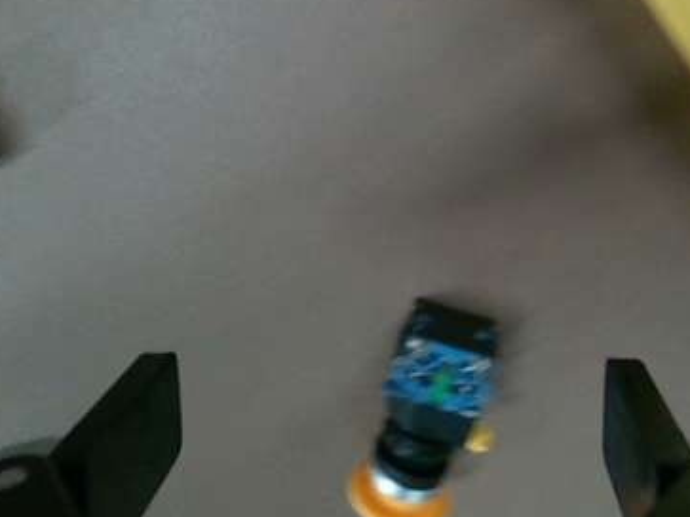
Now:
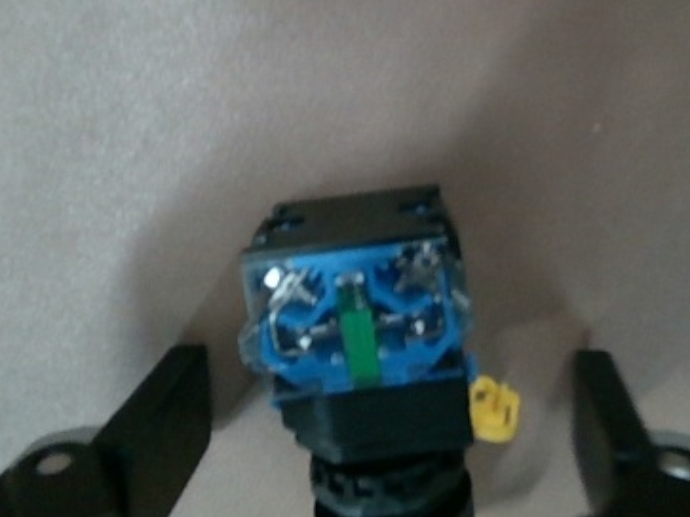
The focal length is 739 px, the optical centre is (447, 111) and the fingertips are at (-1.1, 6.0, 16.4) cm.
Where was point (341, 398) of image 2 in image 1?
[419, 405]
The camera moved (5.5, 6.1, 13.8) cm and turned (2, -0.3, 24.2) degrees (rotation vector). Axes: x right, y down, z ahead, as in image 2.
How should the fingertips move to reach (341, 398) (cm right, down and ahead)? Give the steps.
Same point in image 1: (419, 405)
Lens distortion: small
With the camera's turn undone = (419, 405) rotated by (-2, 0.3, -24.2) degrees = (553, 419)
Disparity in x = 553 - 341 = 212 px
Pixels from centre = 553 - 447 = 106 px
Depth = (focal length * move right - pixels from centre * move ahead) / disparity = (739 * 5.5 - 106 * 13.8) / 212 = (4064.5 - 1462.8) / 212 = 2601.7 / 212 = 12.3 cm
Right of the camera = (x - centre x) * depth / focal length = (341 - 447) * 12.3 / 739 = -1.8 cm
Down from the camera = (y - centre y) * depth / focal length = (398 - 111) * 12.3 / 739 = 4.8 cm
From the fingertips = (right, down, depth) - fingertips = (-1.8, 4.8, 12.3) - (-1.1, 6.0, 16.4) = (-0.7, -1.2, -4.1) cm
Would closing now pinch that exact spot? maybe
